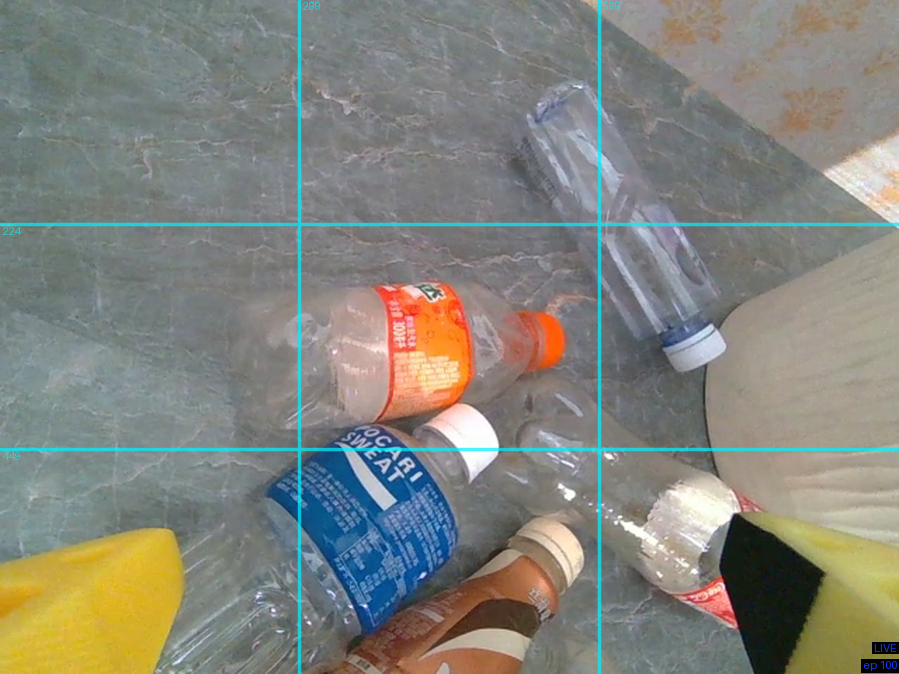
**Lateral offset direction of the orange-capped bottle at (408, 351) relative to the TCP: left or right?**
left

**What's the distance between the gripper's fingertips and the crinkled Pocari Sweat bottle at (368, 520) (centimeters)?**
approximately 9.4 cm

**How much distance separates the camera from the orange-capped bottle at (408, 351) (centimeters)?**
approximately 21.5 cm

